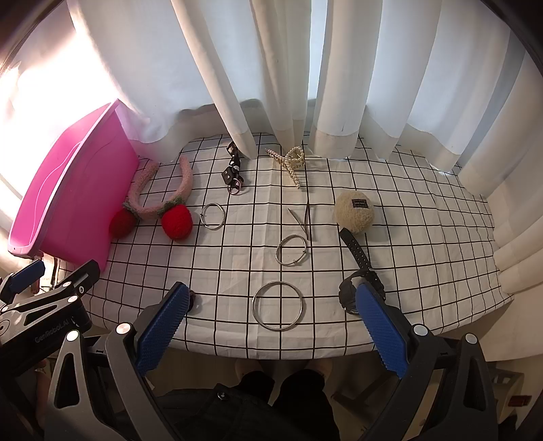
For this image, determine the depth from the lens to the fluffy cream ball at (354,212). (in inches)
11.6 inches
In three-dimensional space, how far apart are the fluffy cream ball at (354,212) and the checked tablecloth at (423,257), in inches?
6.4 inches
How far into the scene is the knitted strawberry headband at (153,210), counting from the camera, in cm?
32.2 centimetres
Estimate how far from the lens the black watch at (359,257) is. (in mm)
294 millimetres
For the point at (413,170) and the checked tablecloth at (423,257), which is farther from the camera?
The point at (413,170)
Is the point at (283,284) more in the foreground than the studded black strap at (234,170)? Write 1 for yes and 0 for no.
1
